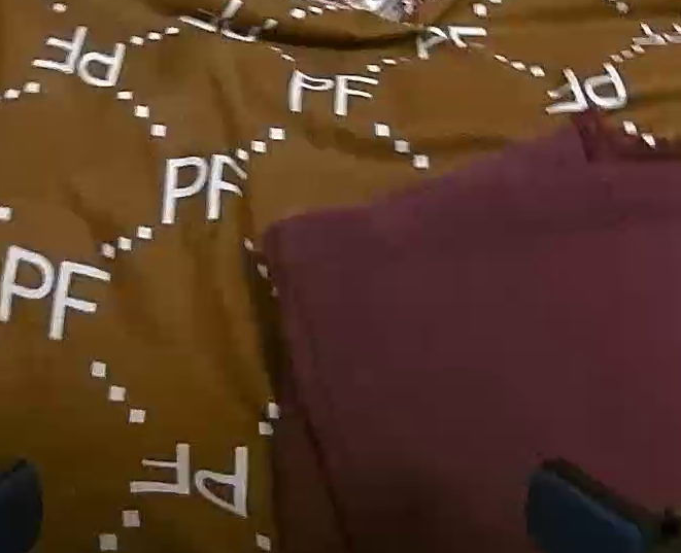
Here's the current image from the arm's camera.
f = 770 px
Please tell me the depth of the surface at (177, 239) as seen from the camera. In inches, please.
9.8 inches
Please tell me the depth of the surface at (346, 319) as seen from the camera. In inches, please.
8.8 inches
Please tell me the depth of the surface at (618, 25) as seen from the camera. In inches, please.
12.2 inches
Please tell me the depth of the surface at (137, 325) as seen from the camera. In inches, please.
9.0 inches
Please tell me the depth of the surface at (465, 489) as seen from the camera. In inches, please.
7.8 inches
Please tell me the depth of the surface at (521, 305) as seen from the camera. In inches, please.
9.2 inches
From where this photo was taken, how far away is the surface at (508, 286) in inches?
9.3 inches
I want to know how far the surface at (465, 489) is from the surface at (508, 286). In inches, please.
2.7 inches
